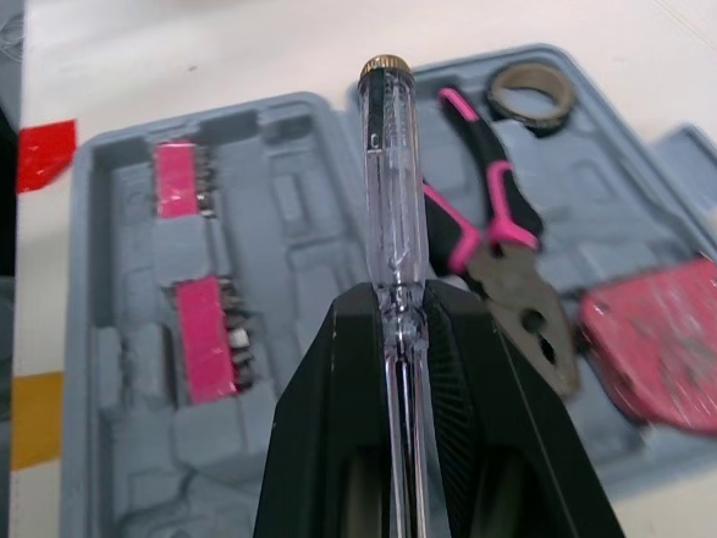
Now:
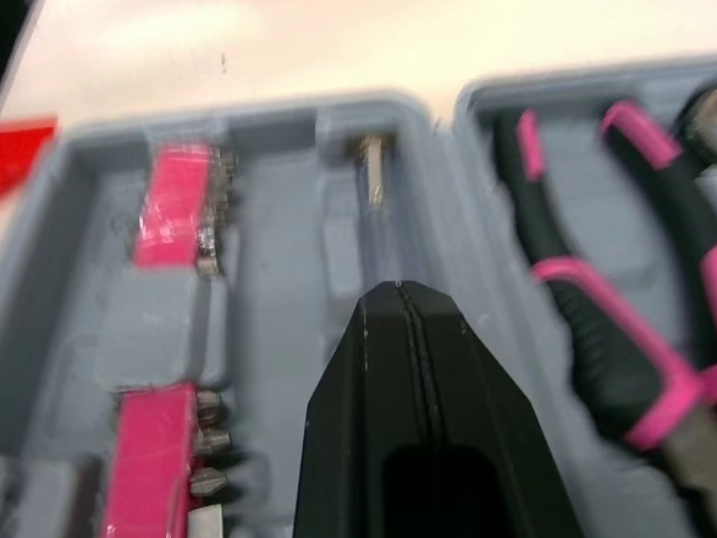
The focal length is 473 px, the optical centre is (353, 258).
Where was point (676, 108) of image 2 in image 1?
[481, 87]
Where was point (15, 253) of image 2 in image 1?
[79, 222]
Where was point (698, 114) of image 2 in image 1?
[491, 89]
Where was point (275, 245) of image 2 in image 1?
[245, 198]
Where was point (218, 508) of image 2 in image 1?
[242, 330]
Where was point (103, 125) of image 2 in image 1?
[113, 134]
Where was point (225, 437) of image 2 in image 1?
[238, 299]
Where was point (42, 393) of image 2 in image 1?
[117, 301]
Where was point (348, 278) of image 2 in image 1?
[293, 210]
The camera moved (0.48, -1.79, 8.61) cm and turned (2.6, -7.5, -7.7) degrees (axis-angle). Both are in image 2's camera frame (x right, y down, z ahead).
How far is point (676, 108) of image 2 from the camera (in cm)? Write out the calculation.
Match in image 1: (481, 87)
Lens distortion: too large to triangulate
Estimated depth ≈ 14.4 cm
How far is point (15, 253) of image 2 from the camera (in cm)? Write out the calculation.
Match in image 1: (79, 222)
Lens distortion: small
Corrected for the turn = (79, 222) rotated by (-2.6, 7.5, 7.7) degrees = (162, 215)
Parallax in x = 162 - 15 = 147 px
Pixels from centre = 162 - 353 = -191 px
Depth = (focal length × move right - pixels from centre × move ahead) / parallax = (473 × 0.48 - (-191) × 8.61) / 147 = (227.04 - (-1644.51)) / 147 = 1871.55 / 147 = 12.7 cm
